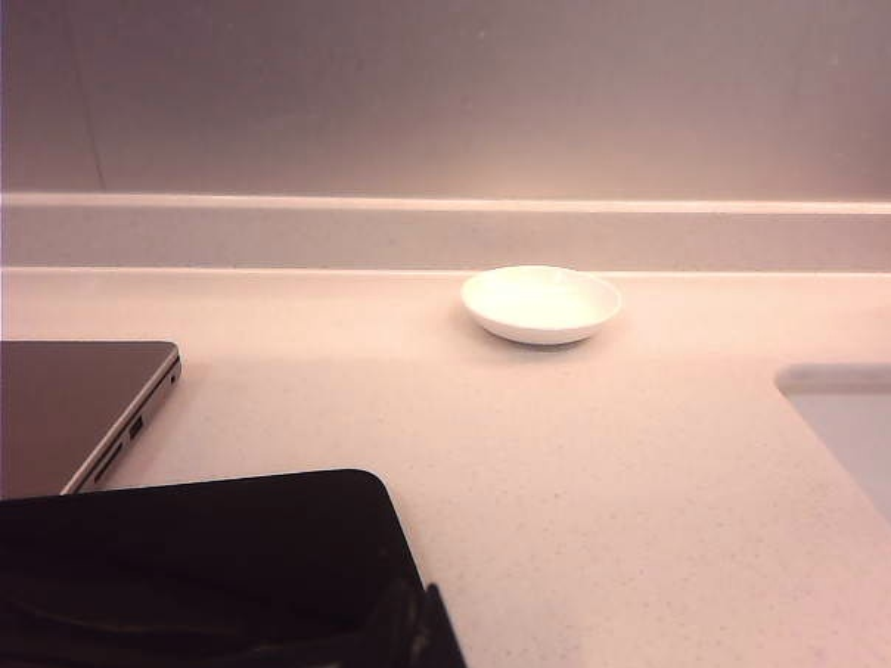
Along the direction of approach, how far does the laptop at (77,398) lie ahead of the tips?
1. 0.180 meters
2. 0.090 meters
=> 1. 0.180 meters
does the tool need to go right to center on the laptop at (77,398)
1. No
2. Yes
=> 1. No
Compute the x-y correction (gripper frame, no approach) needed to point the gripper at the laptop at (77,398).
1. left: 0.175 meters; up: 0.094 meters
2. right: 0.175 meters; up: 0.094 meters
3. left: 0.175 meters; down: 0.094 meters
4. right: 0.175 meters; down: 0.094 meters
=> 3. left: 0.175 meters; down: 0.094 meters
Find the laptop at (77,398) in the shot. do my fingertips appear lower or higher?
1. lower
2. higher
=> 1. lower
